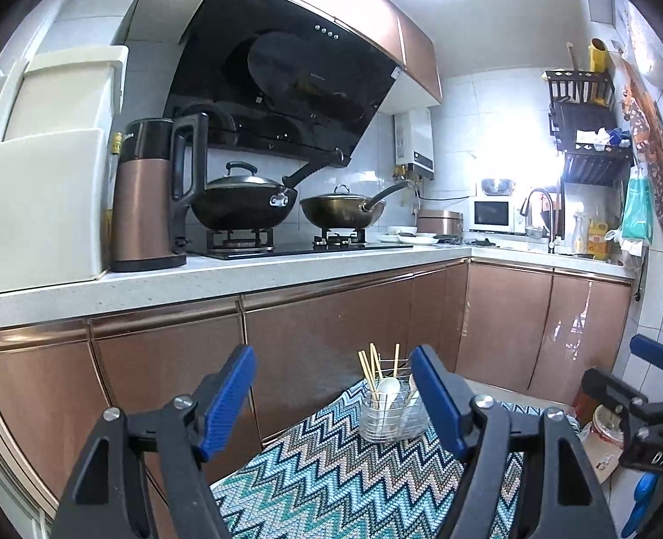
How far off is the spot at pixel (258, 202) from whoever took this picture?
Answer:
Close to 63.2 cm.
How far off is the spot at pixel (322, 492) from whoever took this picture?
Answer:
Close to 31.9 cm.
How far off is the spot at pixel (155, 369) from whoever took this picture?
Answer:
Close to 33.0 cm.
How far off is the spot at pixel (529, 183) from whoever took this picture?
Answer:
Close to 135.7 cm.
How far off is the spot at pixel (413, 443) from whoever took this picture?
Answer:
Close to 43.0 cm.
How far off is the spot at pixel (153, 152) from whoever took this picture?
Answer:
Close to 34.2 cm.
